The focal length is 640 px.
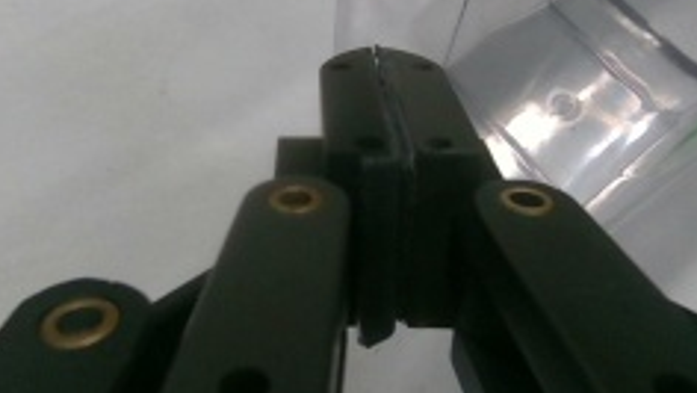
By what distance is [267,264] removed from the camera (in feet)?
0.230

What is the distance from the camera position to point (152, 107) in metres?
0.166

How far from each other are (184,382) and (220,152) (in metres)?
0.113

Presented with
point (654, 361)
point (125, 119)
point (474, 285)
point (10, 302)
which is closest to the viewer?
point (654, 361)

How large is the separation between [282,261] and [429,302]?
31 millimetres

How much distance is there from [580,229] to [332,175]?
34 millimetres

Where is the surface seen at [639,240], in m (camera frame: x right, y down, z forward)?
(0.072, 0.011, 0.161)

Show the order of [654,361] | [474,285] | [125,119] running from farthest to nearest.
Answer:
[125,119] > [474,285] > [654,361]

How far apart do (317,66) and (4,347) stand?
0.128 meters

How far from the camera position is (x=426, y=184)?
8.9 cm

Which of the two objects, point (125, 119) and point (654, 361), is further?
point (125, 119)

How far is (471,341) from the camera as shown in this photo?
8.9 cm

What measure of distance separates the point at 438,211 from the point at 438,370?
2.60 inches

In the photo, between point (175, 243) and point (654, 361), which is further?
point (175, 243)

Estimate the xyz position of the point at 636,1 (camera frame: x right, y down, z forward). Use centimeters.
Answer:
(8.7, -5.9, 19.4)

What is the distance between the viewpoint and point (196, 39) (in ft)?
0.579

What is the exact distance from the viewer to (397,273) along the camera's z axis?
93 mm

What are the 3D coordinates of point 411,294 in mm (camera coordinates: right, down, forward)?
(9, 14, 94)

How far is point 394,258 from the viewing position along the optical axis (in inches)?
3.61

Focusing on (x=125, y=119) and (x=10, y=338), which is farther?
(x=125, y=119)

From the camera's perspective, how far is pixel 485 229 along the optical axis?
7.8cm

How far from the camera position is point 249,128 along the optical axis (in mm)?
166

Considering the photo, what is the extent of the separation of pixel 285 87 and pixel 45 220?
69mm
